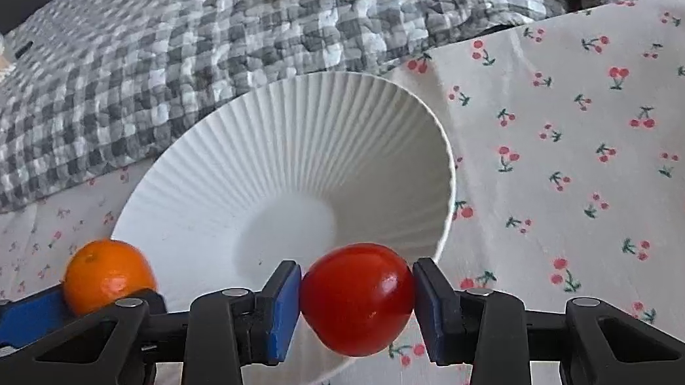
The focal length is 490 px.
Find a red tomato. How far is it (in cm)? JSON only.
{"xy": [357, 293], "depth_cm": 12.4}
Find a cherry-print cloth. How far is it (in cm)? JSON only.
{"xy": [642, 160], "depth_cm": 22.7}
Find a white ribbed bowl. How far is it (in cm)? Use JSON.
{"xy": [307, 165], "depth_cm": 30.6}
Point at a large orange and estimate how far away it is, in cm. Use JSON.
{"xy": [107, 269], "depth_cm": 17.5}
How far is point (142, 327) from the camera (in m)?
0.081
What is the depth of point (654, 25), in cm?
26.8
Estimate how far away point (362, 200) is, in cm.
27.2
